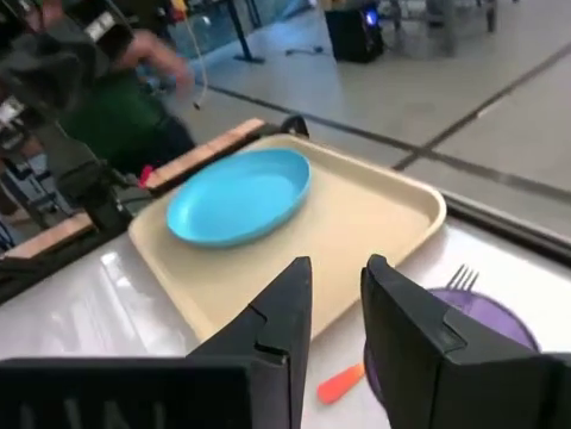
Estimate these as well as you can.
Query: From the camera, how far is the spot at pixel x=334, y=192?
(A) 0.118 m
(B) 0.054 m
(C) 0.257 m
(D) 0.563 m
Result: D
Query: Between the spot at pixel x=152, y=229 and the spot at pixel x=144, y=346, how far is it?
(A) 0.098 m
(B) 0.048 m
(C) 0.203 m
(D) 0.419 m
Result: C
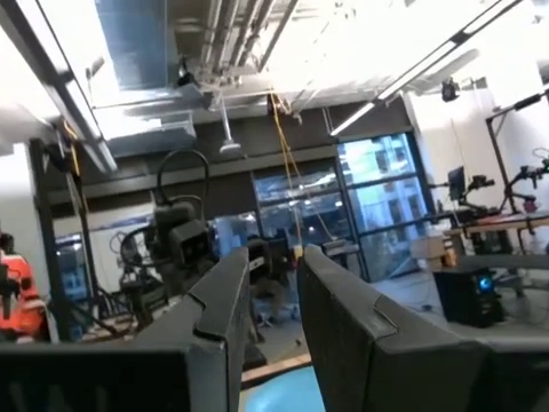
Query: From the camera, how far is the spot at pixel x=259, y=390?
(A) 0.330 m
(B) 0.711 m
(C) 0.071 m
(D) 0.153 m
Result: B
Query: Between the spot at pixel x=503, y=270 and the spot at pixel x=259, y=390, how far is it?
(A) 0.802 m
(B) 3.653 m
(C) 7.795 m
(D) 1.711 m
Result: B
